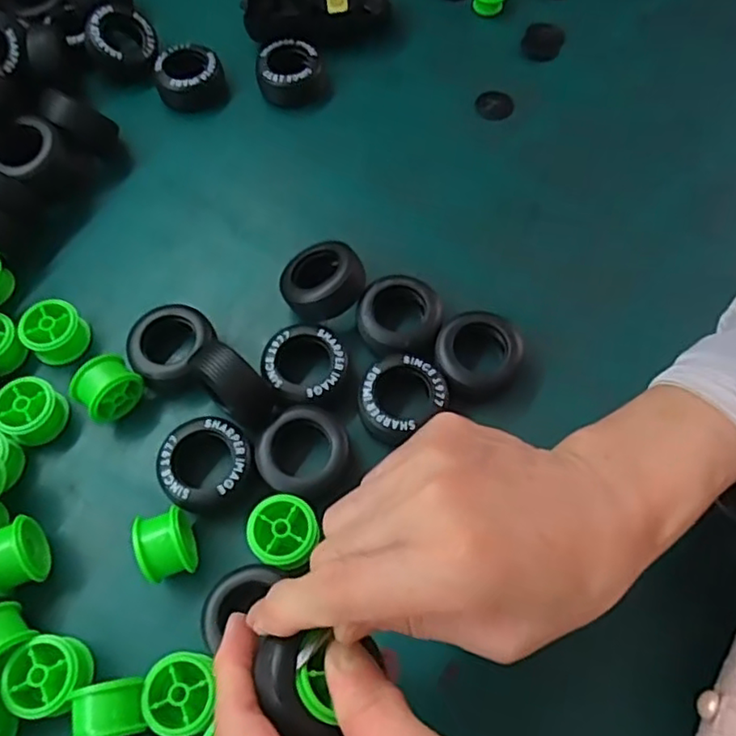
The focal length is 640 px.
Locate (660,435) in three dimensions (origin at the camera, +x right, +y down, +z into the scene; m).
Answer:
(0.117, 0.027, 0.257)

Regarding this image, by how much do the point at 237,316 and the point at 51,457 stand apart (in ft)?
0.437

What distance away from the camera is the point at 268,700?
8.71 inches

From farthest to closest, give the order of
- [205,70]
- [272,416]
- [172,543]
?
1. [205,70]
2. [272,416]
3. [172,543]

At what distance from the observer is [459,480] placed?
22.1 centimetres

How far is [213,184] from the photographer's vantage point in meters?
0.436

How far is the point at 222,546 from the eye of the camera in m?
0.336

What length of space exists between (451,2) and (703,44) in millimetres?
201

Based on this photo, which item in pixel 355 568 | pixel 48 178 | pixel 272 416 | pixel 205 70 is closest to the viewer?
pixel 355 568

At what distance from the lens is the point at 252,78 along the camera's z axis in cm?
47.6

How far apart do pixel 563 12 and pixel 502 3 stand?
0.164ft

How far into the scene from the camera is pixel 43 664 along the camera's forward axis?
0.959 feet

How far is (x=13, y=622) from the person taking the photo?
299mm

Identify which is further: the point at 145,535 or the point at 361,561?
the point at 145,535

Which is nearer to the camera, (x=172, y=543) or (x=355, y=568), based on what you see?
(x=355, y=568)

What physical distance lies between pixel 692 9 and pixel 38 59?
0.503 m

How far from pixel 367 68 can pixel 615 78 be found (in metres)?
0.189

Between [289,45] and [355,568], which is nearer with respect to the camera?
[355,568]

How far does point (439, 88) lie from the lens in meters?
0.476

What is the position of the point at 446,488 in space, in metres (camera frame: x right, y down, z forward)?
(0.026, 0.041, 0.216)

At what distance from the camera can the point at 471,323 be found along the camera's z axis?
0.372 m

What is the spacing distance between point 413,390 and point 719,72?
358 mm

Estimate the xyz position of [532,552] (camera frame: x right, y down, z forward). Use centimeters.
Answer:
(5.4, 6.0, 20.8)
